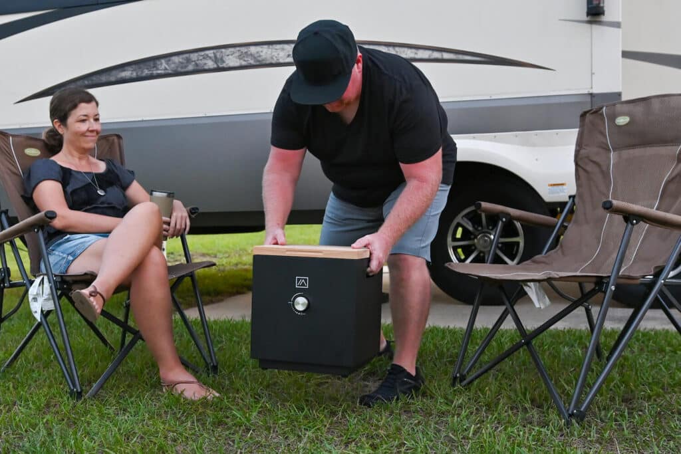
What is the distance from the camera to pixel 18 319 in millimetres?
3785

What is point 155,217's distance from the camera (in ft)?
8.28

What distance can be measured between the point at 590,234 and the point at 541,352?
493 millimetres

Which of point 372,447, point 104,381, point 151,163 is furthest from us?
point 151,163

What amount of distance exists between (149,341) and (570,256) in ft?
5.12

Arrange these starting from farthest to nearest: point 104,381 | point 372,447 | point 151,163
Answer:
point 151,163 > point 104,381 > point 372,447

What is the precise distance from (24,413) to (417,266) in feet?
4.25

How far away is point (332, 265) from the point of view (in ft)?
6.67

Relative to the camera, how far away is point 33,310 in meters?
2.39

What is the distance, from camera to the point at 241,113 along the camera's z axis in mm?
4055

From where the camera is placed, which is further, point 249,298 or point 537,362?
point 249,298

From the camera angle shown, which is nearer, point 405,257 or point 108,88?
point 405,257

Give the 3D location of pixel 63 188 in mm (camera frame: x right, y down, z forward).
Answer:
(-1035, -144, 2697)

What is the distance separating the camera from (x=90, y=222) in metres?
2.63

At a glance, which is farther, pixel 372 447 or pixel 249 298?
pixel 249 298

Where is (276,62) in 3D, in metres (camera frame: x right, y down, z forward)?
(-0.36, -0.91, 4.00)

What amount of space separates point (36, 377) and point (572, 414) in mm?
1818

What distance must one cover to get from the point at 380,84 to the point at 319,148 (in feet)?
1.01

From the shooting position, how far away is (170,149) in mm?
4137

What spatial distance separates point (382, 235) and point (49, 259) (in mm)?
1195

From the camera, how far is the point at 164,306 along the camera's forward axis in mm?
2438

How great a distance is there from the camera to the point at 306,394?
2.37 metres

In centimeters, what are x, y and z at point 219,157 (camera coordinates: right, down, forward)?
(-69, -39, 409)
